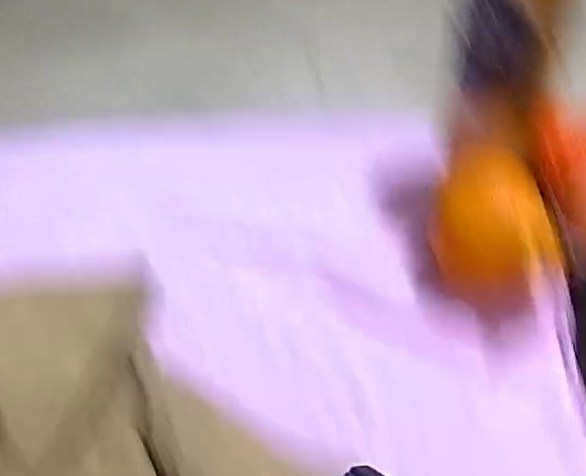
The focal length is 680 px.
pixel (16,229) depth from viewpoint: 43 cm.
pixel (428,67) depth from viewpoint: 132 cm.
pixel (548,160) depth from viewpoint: 44 cm.
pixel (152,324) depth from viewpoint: 39 cm.
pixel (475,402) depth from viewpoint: 38 cm.
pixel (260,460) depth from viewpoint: 33 cm.
